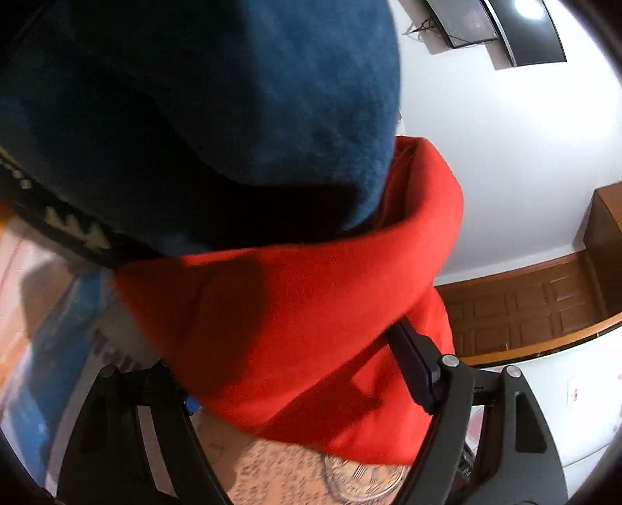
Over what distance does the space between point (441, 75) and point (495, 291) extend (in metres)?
1.80

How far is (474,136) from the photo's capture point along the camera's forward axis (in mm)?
1034

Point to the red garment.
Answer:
(303, 330)

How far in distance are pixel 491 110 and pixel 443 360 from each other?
1483 mm

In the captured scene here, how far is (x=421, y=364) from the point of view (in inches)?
2.89

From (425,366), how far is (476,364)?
1331 mm

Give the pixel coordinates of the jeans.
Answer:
[194,117]

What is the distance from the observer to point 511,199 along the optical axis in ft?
4.05

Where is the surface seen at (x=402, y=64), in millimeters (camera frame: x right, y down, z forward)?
(457, -939, 865)

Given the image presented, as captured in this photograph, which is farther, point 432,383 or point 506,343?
point 506,343

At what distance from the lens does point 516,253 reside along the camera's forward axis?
1.59m

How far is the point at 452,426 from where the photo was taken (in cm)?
4.3

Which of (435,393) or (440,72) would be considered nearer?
(435,393)

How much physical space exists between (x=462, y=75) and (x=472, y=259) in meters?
1.57

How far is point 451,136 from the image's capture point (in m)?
1.09

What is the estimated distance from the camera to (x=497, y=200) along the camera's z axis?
1.29 metres

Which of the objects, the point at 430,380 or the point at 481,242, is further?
the point at 481,242

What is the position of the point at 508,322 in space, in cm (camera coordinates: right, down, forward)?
(163.3, 59.8, 142.0)

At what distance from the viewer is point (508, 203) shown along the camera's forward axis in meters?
1.27
